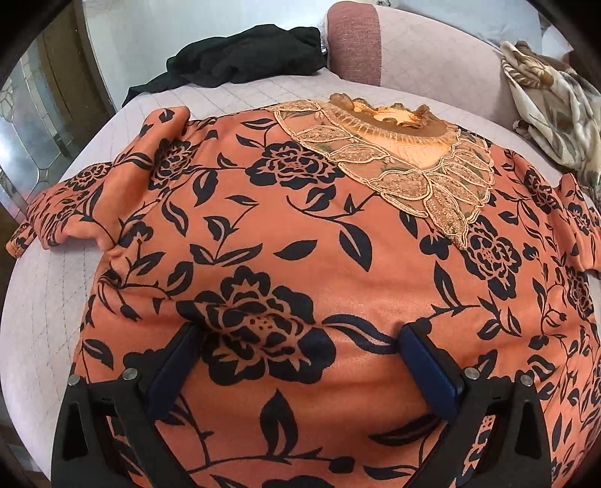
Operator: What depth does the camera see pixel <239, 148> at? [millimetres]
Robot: 183
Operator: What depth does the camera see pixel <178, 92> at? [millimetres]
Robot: 312
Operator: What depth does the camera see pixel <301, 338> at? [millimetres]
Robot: 105
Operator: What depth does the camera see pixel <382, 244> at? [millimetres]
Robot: 135
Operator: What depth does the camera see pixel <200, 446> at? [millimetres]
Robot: 74
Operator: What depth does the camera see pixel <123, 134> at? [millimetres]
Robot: 242
